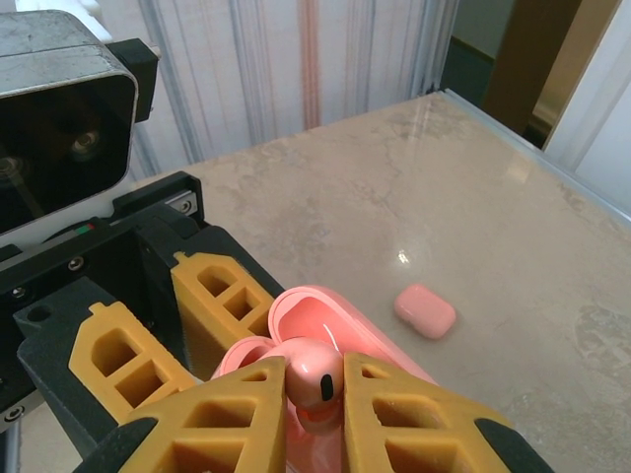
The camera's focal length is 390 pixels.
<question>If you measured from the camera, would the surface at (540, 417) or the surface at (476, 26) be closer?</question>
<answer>the surface at (540, 417)</answer>
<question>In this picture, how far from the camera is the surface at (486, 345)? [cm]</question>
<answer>39.3 cm</answer>
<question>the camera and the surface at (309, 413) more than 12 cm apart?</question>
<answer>no</answer>
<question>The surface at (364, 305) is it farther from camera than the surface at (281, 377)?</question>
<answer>yes</answer>
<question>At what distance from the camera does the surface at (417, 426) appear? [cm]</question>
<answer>7.3 cm</answer>
